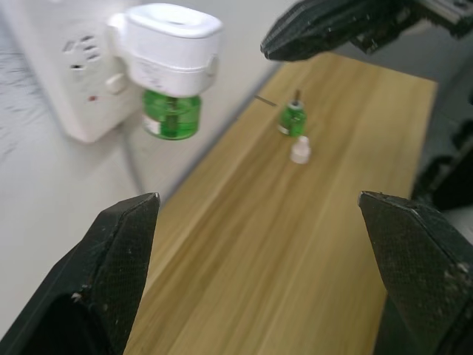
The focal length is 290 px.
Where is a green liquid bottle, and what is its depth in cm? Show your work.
Location: (170, 117)
Edge pixels: (144, 113), (199, 119)
Span in the image = sqrt((199 - 144)^2 + (119 - 113)^2) = 55 px
True span: about 3.9 cm
Distance = focal length * true span / span in the image = 290 * 3.9 / 55 = 20.6 cm
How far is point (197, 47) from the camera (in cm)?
16.5
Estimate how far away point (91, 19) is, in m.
0.173
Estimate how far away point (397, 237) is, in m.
0.081
